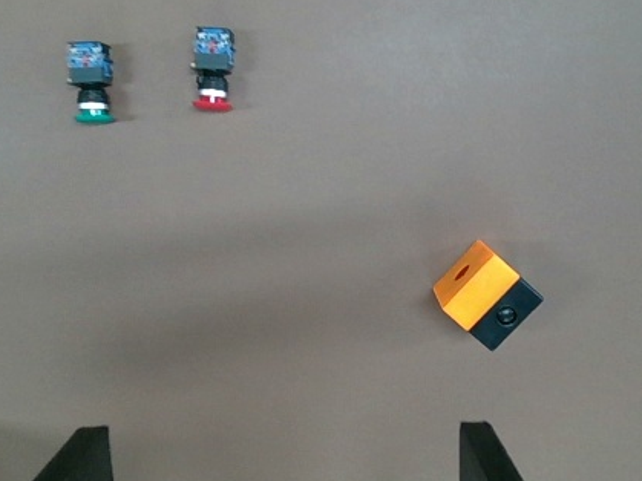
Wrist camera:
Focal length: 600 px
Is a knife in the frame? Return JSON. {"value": false}
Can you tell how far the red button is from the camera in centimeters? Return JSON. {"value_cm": 57.1}
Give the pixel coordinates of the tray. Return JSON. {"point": null}
